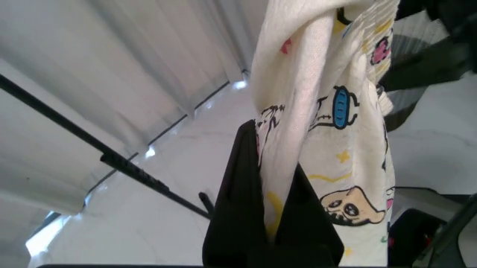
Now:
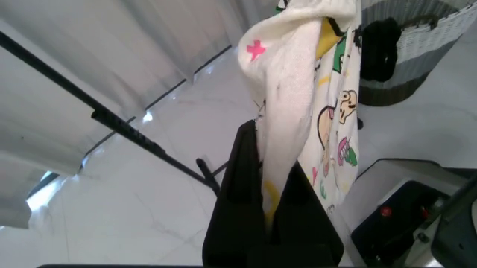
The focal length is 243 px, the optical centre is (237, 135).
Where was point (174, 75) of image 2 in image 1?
[176, 111]
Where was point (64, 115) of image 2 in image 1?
[69, 154]
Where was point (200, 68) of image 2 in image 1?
[200, 104]
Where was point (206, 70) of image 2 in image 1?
[205, 105]
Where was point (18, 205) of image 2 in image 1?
[17, 251]
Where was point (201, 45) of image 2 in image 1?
[201, 82]
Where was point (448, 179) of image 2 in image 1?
[446, 205]
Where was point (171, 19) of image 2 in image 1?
[172, 61]
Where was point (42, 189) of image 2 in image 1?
[43, 229]
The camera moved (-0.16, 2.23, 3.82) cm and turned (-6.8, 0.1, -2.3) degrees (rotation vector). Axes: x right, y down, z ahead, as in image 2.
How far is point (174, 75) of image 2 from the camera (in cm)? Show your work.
In image 1: (176, 111)
Lens distortion: small
Without the rotation = (176, 111) rotated by (6.8, -0.1, 2.3) degrees = (176, 79)
Disparity in y = 79 - 75 = 4 px, too small to triangulate
Estimated depth ≈ 156.6 cm
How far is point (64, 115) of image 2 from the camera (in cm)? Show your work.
In image 1: (69, 154)
Lens distortion: small
Without the rotation = (69, 154) rotated by (6.8, -0.1, 2.3) degrees = (68, 118)
Disparity in x = 68 - 64 = 4 px, too small to triangulate
Estimated depth ≈ 135.3 cm
